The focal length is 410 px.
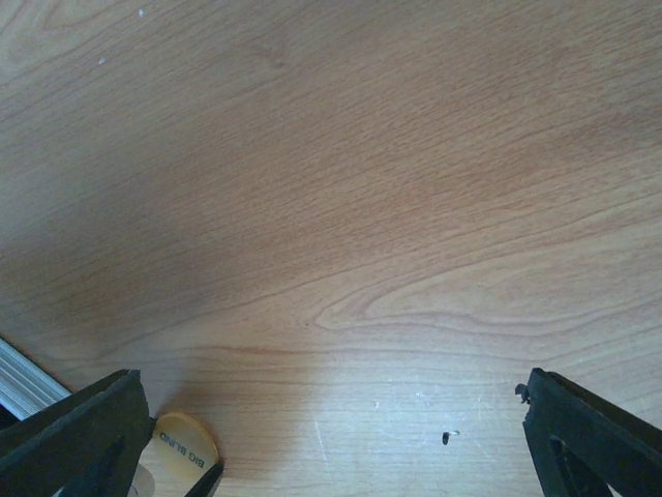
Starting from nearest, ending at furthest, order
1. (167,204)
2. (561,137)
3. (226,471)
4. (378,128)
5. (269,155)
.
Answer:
(561,137) < (378,128) < (269,155) < (167,204) < (226,471)

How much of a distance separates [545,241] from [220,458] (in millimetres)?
219

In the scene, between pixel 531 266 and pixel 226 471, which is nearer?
pixel 531 266

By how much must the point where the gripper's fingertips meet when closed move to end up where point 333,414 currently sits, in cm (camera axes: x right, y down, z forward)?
(0.0, 5.2, 11.3)

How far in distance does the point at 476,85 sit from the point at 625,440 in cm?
12.7

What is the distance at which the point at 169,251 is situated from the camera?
0.224m

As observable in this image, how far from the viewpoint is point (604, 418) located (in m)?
0.067

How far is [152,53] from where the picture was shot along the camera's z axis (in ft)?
0.655

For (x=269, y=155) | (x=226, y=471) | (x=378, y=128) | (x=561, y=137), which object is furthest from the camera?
(x=226, y=471)

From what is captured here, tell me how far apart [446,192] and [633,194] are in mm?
64

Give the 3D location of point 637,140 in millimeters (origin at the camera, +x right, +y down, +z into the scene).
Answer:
(105, -37, 137)

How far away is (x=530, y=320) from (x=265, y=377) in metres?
0.135

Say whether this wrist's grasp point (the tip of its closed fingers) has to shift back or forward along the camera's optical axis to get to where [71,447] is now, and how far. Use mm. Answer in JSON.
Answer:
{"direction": "back", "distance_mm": 26}

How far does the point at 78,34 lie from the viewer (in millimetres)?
214

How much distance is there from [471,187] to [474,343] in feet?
0.218

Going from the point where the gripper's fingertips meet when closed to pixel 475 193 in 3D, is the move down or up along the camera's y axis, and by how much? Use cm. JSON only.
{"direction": "up", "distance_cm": 5.5}

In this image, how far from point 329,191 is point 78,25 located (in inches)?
6.52

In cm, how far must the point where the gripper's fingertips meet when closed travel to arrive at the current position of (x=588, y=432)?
5.1

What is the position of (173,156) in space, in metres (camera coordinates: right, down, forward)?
(-0.082, -0.047, 0.208)

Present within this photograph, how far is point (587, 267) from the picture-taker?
0.151 meters

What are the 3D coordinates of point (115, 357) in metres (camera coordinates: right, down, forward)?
(-0.140, 0.071, 0.261)

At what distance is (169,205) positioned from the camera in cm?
21.7

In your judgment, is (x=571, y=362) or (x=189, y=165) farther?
(x=189, y=165)

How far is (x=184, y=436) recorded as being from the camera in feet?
0.821

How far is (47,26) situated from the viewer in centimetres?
22.1

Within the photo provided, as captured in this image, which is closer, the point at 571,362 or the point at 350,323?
the point at 571,362

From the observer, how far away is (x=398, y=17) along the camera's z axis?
155 mm
